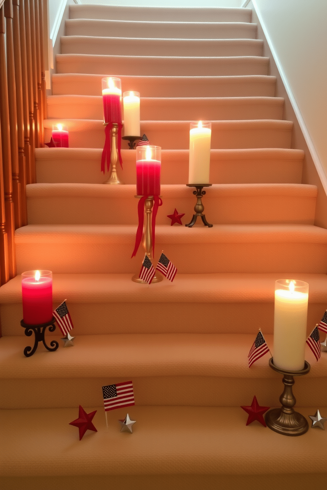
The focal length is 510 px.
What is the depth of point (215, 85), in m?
2.62
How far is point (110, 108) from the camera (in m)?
2.06
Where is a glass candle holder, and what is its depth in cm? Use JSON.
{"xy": [290, 324], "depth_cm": 136.6}
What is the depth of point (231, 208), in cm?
195.2
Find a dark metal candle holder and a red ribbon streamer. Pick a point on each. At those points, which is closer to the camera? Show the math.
Dark metal candle holder: at (286, 410), depth ~ 141.6 cm
Red ribbon streamer: at (141, 220), depth ~ 168.1 cm
Comparison: 141.6 < 168.1
Closer: dark metal candle holder
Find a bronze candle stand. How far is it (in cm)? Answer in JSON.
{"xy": [147, 239], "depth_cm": 169.3}
